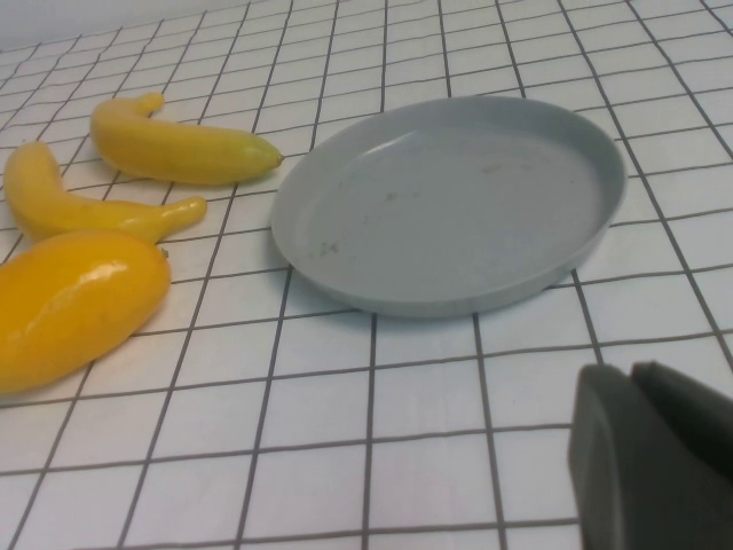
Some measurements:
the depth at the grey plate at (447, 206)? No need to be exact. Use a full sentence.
The camera sees the grey plate at (447, 206) at a depth of 389 mm.
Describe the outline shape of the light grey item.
Round
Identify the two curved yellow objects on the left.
They are bananas, possibly artificial ones.
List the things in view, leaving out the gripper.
Two bananas, an orange-yellow fruit, a grey plate, a grid-patterned surface
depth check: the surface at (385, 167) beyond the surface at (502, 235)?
yes
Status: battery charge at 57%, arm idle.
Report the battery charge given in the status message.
57%
